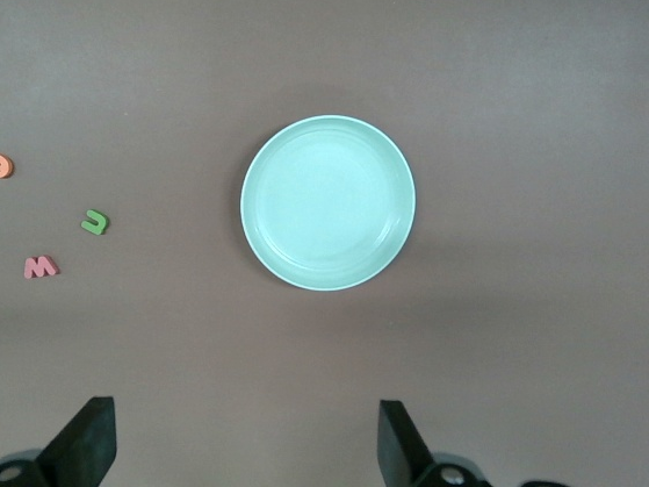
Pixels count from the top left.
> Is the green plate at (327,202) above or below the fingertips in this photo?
above
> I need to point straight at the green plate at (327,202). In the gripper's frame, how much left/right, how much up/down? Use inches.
right: 2.7 in, up: 2.7 in
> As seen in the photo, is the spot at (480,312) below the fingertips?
no
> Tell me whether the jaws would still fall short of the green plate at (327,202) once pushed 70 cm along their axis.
no
